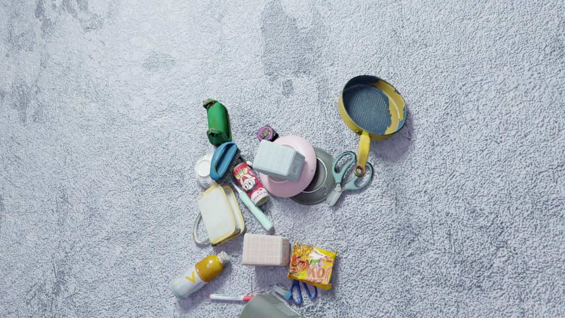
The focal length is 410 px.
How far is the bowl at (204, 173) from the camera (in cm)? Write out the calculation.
Opposite edges: (204, 155), (208, 188)
Physical span ≈ 10.5 cm
Span in pixels = √((208 - 204)² + (188 - 155)²) = 33 px
Depth = focal length × physical span / span in pixels = 410 × 10.5 / 33 = 130.5 cm
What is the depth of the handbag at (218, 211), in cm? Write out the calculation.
Opposite edges: (217, 184), (217, 245)
Physical span ≈ 18.9 cm
Span in pixels = 245 - 184 = 61 px
Depth = focal length × physical span / span in pixels = 410 × 18.9 / 61 = 127.0 cm
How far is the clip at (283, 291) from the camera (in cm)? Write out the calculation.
Opposite edges: (274, 285), (290, 297)
Physical span ≈ 5.8 cm
Span in pixels = √((290 - 274)² + (297 - 285)²) = 20 px
Depth = focal length × physical span / span in pixels = 410 × 5.8 / 20 = 118.9 cm
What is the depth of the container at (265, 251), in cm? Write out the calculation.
Opposite edges: (242, 249), (289, 249)
Physical span ≈ 13.2 cm
Span in pixels = 289 - 242 = 47 px
Depth = focal length × physical span / span in pixels = 410 × 13.2 / 47 = 115.1 cm
